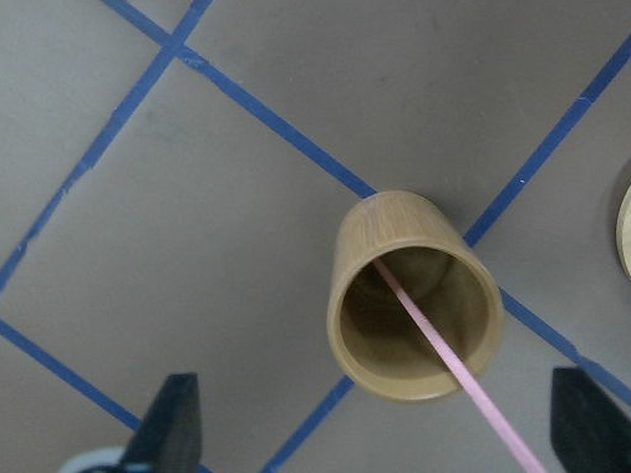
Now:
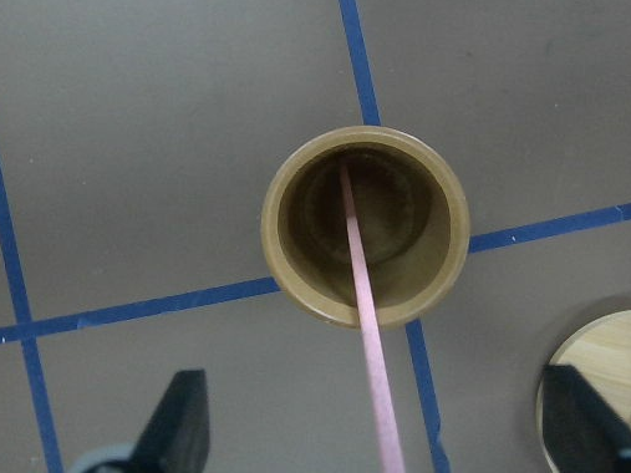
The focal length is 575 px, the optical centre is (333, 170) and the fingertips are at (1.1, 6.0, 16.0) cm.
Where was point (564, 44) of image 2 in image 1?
[444, 12]
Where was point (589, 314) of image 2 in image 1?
[620, 188]
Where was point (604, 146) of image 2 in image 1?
[535, 61]
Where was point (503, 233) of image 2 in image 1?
[511, 184]
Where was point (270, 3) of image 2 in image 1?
[214, 161]
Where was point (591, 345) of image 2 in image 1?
out of view
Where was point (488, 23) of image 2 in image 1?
[377, 44]
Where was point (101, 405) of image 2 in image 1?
out of view
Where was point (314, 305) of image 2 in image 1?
[423, 393]
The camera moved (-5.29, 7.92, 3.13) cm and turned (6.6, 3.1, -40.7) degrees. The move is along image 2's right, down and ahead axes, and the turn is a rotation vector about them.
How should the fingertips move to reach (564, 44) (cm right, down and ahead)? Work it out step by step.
Match in image 1: (444, 12)
Lens distortion: small
With the camera's turn undone = (444, 12) rotated by (-6.6, -3.1, 40.7) degrees = (465, 174)
Parallax in y = 174 - 44 = 130 px
Pixels from centre = 174 - 170 = 4 px
Depth = (focal length * move down - pixels from centre * move ahead) / parallax = (575 * 7.92 - 4 * 3.13) / 130 = (4554 - 12.52) / 130 = 4541.48 / 130 = 34.9 cm
Right of the camera = (x - centre x) * depth / focal length = (564 - 333) * 34.9 / 575 = 14.0 cm
Down from the camera = (y - centre y) * depth / focal length = (44 - 170) * 34.9 / 575 = -7.6 cm
From the fingertips = (right, down, depth) - fingertips = (14.0, -7.6, 34.9) - (1.1, 6.0, 16.0) = (12.9, -13.6, 18.9) cm
Would closing now pinch that exact spot? no
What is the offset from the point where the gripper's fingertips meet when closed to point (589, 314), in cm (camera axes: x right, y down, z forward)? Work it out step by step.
Match in image 1: (620, 188)
Lens distortion: small
With the camera's turn undone = (620, 188) rotated by (-6.6, -3.1, 40.7) degrees = (489, 423)
Parallax in y = 423 - 314 = 109 px
Pixels from centre = 423 - 170 = 253 px
Depth = (focal length * move down - pixels from centre * move ahead) / parallax = (575 * 7.92 - 253 * 3.13) / 109 = (4554 - 791.89) / 109 = 3762.11 / 109 = 34.5 cm
Right of the camera = (x - centre x) * depth / focal length = (589 - 333) * 34.5 / 575 = 15.4 cm
Down from the camera = (y - centre y) * depth / focal length = (314 - 170) * 34.5 / 575 = 8.6 cm
From the fingertips = (right, down, depth) - fingertips = (15.4, 8.6, 34.5) - (1.1, 6.0, 16.0) = (14.3, 2.6, 18.5) cm
Would closing now pinch that exact spot? no
